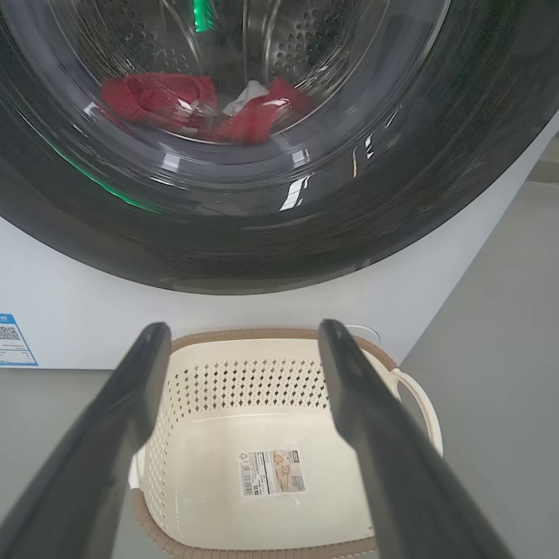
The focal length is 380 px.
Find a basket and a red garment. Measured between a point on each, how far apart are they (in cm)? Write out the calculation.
Basket: at (245, 472), depth ≈ 45.8 cm
Red garment: at (245, 129), depth ≈ 37.4 cm
Gap in the image plane ≈ 38.5 cm
Depth gap = 45.8 - 37.4 = 8.4 cm
Distance = √(gap in the image plane² + depth gap²) = √(38.5² + 8.4²) = 39.4 cm
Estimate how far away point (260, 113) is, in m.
0.370
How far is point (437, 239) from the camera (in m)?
0.392
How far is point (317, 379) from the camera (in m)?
0.503
